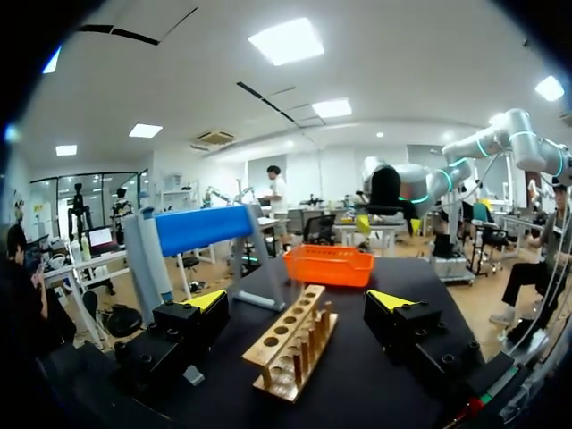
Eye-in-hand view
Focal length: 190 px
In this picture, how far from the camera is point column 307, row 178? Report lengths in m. 5.43 meters.
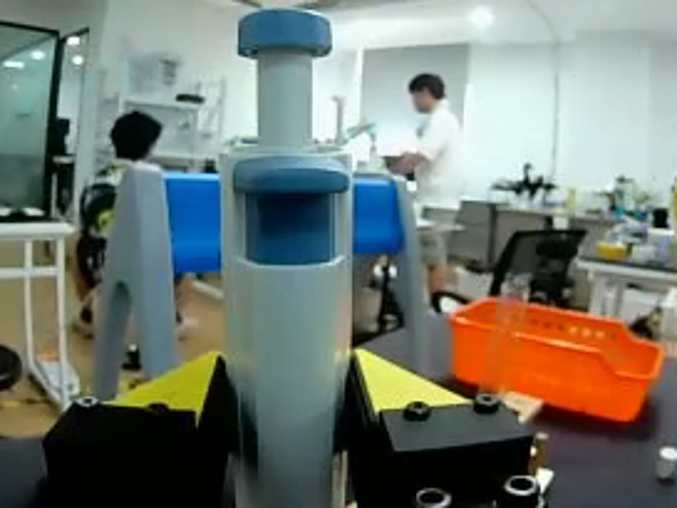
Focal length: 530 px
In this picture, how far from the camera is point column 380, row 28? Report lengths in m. 5.13 meters.
